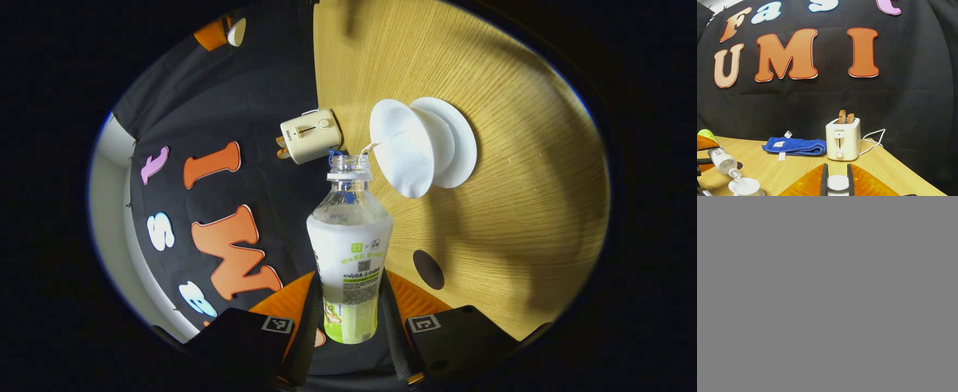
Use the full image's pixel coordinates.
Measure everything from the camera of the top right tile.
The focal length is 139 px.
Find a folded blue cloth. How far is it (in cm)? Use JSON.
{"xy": [795, 145], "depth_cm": 60.4}
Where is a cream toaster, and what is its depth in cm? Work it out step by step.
Position in the image: (842, 139)
Endpoints: (826, 136), (860, 136)
Span in the image = 860 - 826 = 34 px
Physical span: about 12.6 cm
Depth = focal length * physical span / span in the image = 139 * 12.6 / 34 = 51.5 cm
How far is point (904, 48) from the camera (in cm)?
60.2
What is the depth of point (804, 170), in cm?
42.3
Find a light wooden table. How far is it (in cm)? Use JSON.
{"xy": [782, 169], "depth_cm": 41.9}
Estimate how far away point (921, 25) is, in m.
0.524
